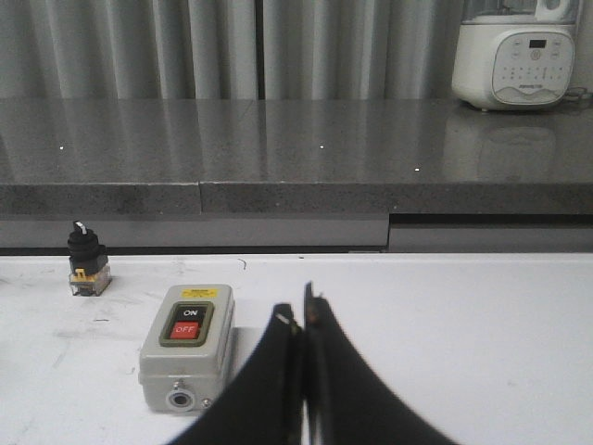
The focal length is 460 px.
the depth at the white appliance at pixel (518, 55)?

83.7 cm

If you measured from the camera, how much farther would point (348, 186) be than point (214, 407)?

44.8 cm

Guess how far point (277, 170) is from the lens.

56.7 cm

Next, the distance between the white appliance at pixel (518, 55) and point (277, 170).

55.7 cm

